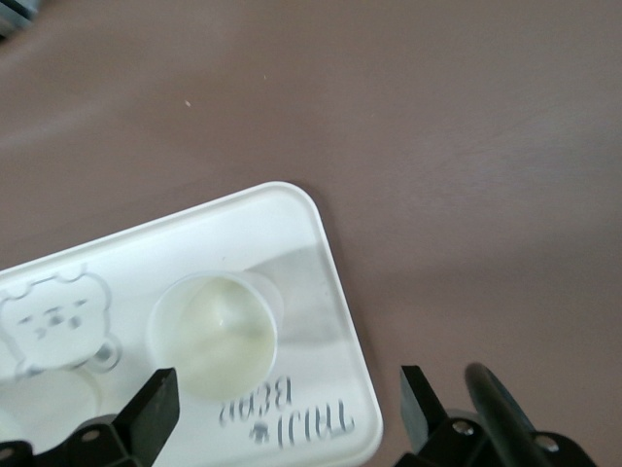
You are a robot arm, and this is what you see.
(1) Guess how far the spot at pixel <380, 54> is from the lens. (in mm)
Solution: 283
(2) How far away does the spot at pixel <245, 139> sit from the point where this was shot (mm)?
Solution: 294
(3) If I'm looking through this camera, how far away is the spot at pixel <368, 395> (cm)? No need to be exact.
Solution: 29
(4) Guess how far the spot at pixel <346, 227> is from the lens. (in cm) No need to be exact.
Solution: 29
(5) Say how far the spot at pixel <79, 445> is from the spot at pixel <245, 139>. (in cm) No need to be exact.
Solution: 23
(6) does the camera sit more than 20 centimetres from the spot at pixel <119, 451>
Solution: nope
